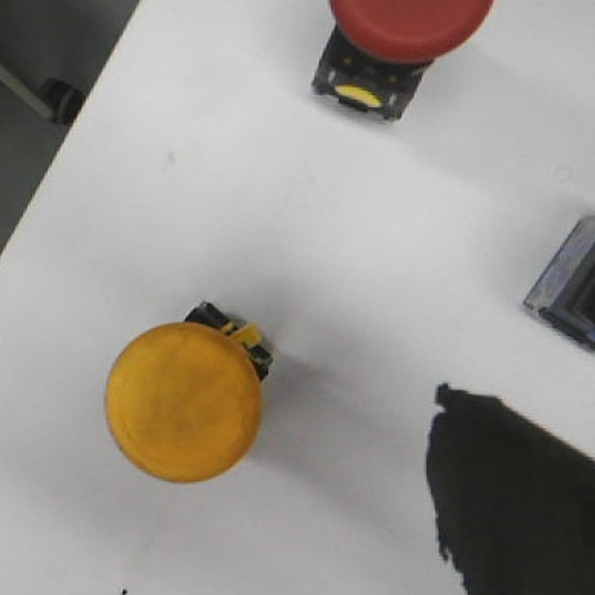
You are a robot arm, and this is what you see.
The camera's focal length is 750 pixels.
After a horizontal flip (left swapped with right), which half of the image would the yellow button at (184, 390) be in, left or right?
Right
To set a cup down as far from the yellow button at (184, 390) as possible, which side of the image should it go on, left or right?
Right
